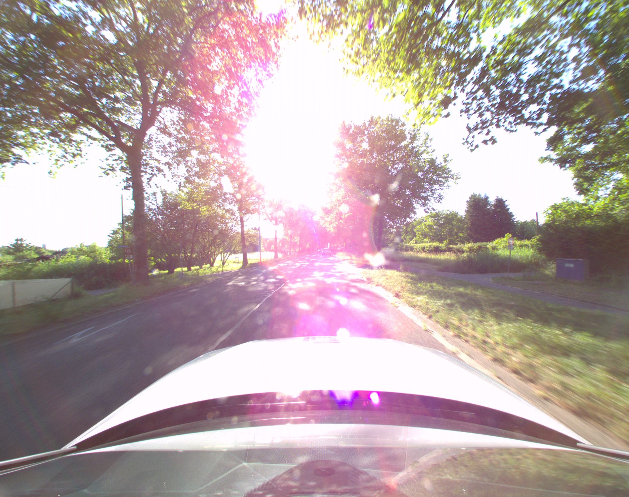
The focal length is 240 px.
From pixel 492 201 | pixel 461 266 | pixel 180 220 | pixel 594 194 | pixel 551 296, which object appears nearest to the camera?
pixel 551 296

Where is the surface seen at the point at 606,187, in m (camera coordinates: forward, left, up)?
(13.58, -16.61, 3.39)

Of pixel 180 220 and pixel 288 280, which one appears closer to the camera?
pixel 288 280

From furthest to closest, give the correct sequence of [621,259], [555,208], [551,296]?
[555,208], [621,259], [551,296]

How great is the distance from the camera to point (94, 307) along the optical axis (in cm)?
603

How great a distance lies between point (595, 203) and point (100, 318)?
85.8 feet

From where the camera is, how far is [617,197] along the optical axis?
40.8ft

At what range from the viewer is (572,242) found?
549 inches

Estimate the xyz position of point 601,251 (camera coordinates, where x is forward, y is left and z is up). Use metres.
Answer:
(12.49, -15.00, -0.22)

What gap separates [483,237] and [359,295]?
214ft

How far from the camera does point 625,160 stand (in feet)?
39.2

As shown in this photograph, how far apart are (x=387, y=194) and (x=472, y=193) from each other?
6458 centimetres

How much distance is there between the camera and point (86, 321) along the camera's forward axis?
5.17 meters

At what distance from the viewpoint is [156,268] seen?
107 feet

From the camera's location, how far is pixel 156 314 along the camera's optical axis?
18.5 feet

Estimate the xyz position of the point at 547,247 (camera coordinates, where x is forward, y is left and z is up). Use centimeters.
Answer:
(1518, -1471, -3)

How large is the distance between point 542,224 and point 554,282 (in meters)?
4.24

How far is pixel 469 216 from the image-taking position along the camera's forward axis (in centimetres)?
6227

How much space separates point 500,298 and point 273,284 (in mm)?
7865

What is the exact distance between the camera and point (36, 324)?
4750mm

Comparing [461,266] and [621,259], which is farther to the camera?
[461,266]

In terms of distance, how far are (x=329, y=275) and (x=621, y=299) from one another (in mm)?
12226

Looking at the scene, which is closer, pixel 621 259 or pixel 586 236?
pixel 621 259
